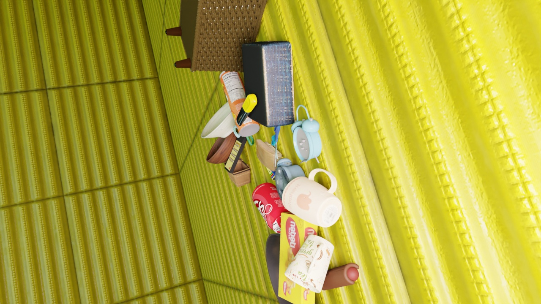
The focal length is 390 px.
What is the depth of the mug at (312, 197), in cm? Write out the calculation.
Opposite edges: (282, 202), (341, 202)
True span across the line of sight ≈ 11.9 cm
Apparent span = 341 − 282 = 59 px
Distance from the camera = focal length × true span / apparent span = 390 × 11.9 / 59 = 78.7 cm
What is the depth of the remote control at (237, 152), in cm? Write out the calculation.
Opposite edges: (243, 136), (228, 172)
True span across the line of sight ≈ 12.4 cm
Apparent span = √((243 − 228)² + (172 − 136)²) = 39 px
Distance from the camera = focal length × true span / apparent span = 390 × 12.4 / 39 = 124.0 cm
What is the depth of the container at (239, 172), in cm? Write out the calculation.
Opposite edges: (248, 165), (233, 183)
True span across the line of sight ≈ 8.0 cm
Apparent span = √((248 − 233)² + (183 − 165)²) = 23 px
Distance from the camera = focal length × true span / apparent span = 390 × 8.0 / 23 = 135.7 cm
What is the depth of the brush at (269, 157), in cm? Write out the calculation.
Opposite edges: (255, 141), (278, 160)
True span across the line of sight ≈ 7.9 cm
Apparent span = √((278 − 255)² + (160 − 141)²) = 30 px
Distance from the camera = focal length × true span / apparent span = 390 × 7.9 / 30 = 102.7 cm
